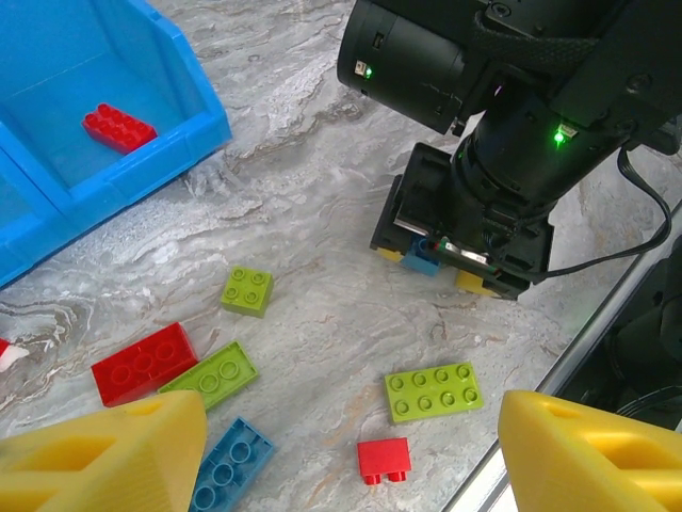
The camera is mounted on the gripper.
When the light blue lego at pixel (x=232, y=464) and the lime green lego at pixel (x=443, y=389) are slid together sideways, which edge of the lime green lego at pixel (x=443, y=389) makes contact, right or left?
Left.
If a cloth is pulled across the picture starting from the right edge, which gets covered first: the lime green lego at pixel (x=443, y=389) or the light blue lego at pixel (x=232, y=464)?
The lime green lego.
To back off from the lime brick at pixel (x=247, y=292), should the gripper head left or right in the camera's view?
Right.
